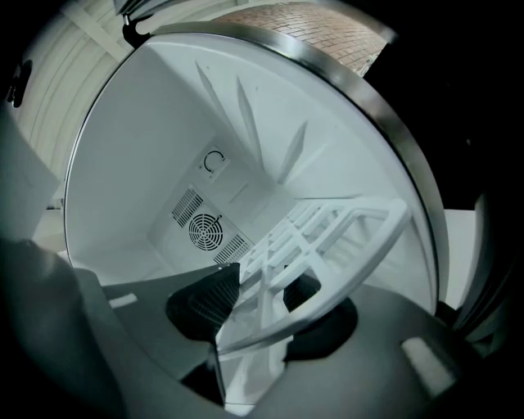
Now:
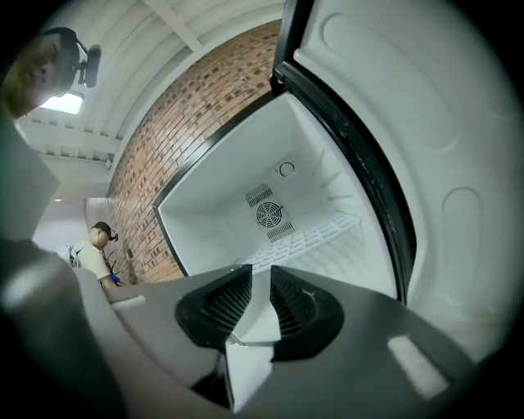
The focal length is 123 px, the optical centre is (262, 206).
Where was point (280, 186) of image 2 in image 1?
[211, 188]
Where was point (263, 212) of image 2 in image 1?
[196, 231]
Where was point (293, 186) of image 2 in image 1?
[227, 183]
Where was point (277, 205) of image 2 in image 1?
[212, 216]
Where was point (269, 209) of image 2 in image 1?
[203, 225]
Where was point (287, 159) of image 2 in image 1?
[212, 146]
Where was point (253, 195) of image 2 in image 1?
[181, 210]
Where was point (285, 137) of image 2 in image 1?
[184, 111]
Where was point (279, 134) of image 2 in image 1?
[168, 106]
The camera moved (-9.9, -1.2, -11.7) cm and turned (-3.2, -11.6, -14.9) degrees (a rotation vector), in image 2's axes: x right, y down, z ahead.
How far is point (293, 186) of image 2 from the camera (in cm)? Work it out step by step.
Same point in image 1: (227, 183)
Lens distortion: small
With the camera's turn undone = (227, 183) rotated by (3.2, 11.6, 14.9) degrees = (260, 172)
Shift in x = 260 − 293 = -33 px
Pixels from centre = 260 − 262 = -2 px
Depth = (focal length × move right − pixels from centre × move ahead) / shift = (123 × (-9.9) − (-2) × (-11.7)) / (-33) = (-1217.7 − 23.4) / (-33) = -1241.1 / (-33) = 37.6 cm
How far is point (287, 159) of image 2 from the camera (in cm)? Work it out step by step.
Same point in image 1: (212, 146)
Lens distortion: too large to triangulate
Estimated depth ≈ 36.1 cm
